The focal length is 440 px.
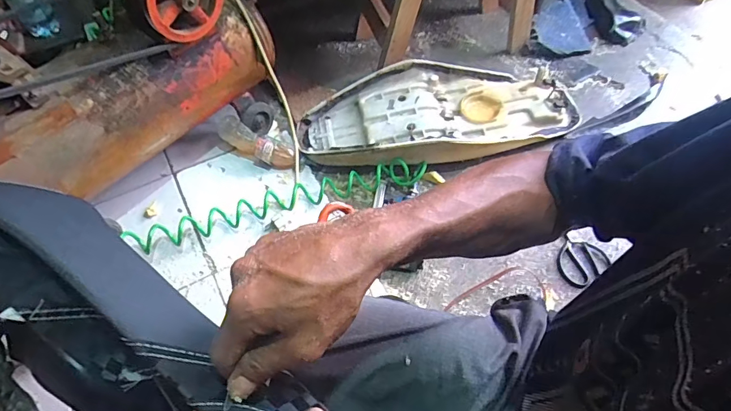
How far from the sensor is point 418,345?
0.460m

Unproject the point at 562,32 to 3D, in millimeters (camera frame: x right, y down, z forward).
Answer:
(537, -471, 1195)

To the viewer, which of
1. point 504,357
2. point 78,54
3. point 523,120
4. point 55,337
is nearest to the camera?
point 55,337

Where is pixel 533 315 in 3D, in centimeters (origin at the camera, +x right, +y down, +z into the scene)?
(20.5, 13.3, 53.5)

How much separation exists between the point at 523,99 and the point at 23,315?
99.8 centimetres

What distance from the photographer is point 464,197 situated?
0.334 metres

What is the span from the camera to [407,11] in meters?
1.028

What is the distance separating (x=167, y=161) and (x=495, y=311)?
824mm

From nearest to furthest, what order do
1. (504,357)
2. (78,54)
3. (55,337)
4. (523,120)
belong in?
1. (55,337)
2. (504,357)
3. (78,54)
4. (523,120)

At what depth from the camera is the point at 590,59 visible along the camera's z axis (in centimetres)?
117.4

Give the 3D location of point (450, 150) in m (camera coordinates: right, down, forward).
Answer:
(0.186, -0.121, 0.961)

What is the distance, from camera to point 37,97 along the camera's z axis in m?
0.722

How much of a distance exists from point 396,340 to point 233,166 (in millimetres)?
713

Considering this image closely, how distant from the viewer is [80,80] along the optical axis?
0.759m

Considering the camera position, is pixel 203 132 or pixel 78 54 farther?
pixel 203 132

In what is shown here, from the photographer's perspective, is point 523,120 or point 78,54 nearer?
point 78,54

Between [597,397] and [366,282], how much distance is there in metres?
0.227

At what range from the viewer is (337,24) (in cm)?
166.4

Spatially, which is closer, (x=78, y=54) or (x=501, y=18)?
(x=78, y=54)

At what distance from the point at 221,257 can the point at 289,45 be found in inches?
30.13

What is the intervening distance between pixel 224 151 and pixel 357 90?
35.3 centimetres

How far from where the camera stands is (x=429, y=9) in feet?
4.220

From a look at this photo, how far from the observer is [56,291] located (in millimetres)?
360
